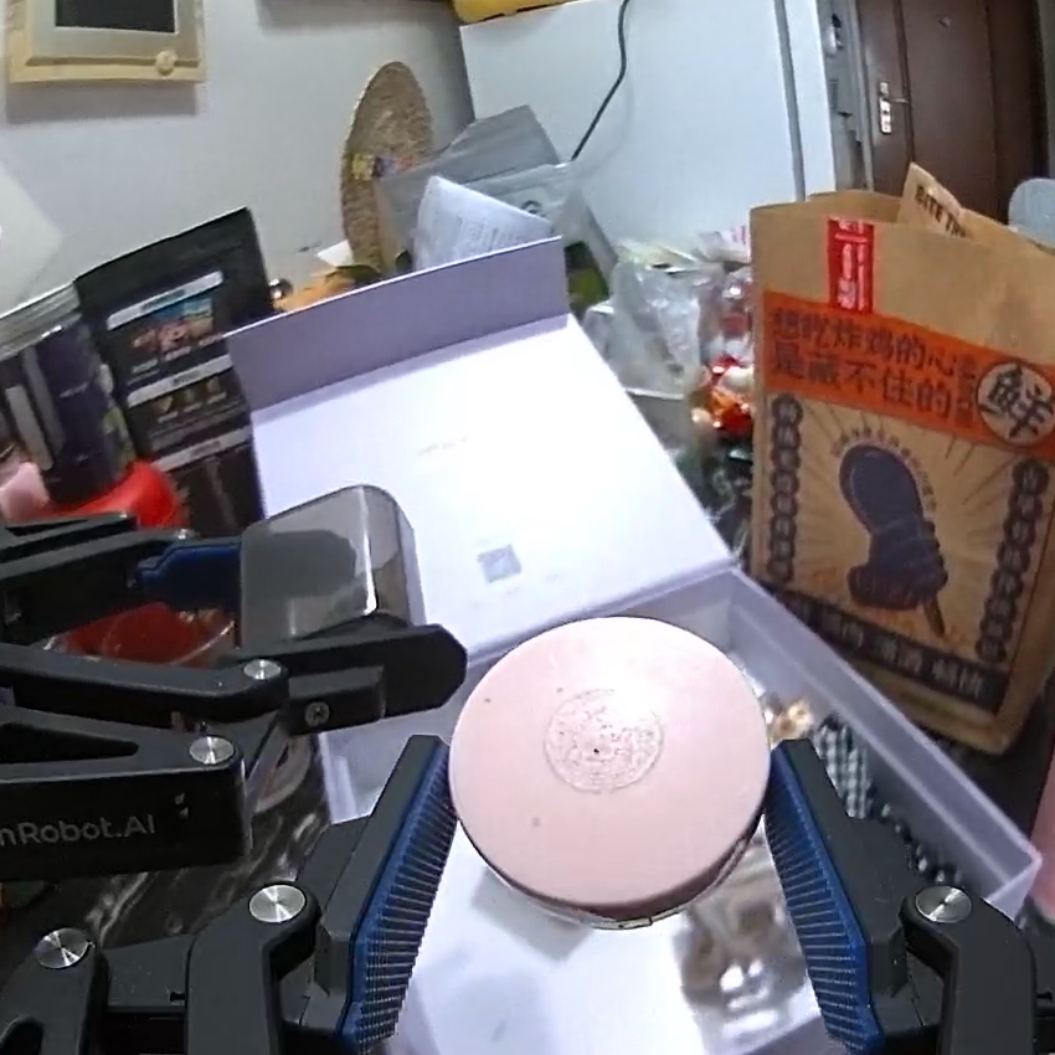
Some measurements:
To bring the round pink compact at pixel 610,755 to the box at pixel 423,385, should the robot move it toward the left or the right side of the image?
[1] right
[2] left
2

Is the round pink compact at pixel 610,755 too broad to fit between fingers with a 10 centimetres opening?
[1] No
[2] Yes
1

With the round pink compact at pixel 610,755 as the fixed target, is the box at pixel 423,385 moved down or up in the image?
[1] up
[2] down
2

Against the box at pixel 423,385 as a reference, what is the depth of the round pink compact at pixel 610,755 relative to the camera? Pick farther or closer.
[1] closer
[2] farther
1

